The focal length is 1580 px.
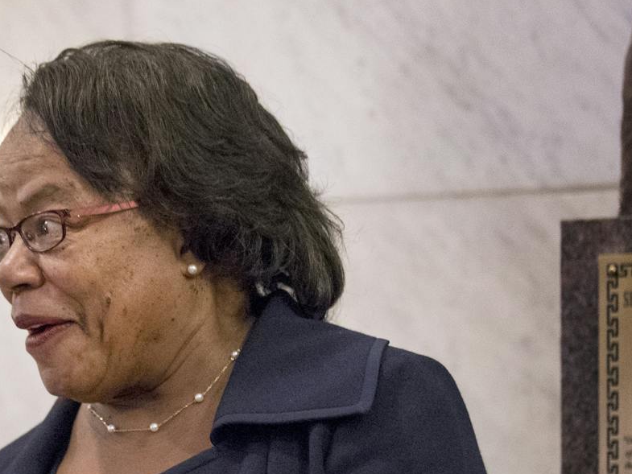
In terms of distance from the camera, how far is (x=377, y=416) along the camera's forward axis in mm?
1771

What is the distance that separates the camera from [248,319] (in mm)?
2064

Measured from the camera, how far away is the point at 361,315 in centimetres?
350

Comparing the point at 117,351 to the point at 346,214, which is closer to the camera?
the point at 117,351

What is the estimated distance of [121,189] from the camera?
6.41 feet

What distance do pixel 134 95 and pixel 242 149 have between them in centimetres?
15

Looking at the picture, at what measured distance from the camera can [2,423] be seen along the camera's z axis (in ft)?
12.5

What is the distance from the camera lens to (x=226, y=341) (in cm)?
202

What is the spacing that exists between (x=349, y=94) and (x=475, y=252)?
0.47 m

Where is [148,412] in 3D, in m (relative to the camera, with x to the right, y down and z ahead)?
(-0.21, 0.22, 2.00)

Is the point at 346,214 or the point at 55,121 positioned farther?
the point at 346,214

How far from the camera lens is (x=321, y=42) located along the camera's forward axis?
11.8 feet

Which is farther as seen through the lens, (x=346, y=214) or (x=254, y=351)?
(x=346, y=214)

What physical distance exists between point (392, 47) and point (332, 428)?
186cm

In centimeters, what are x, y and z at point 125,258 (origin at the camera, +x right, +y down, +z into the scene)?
(-24, 3, 195)

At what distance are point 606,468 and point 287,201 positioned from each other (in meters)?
0.76

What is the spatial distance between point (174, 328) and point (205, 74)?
1.09 feet

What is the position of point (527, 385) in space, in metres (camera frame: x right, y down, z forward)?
(0.44, 0.31, 3.29)

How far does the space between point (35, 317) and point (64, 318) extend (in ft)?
0.12

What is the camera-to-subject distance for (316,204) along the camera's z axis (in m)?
2.11

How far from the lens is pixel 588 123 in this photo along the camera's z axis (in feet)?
10.9
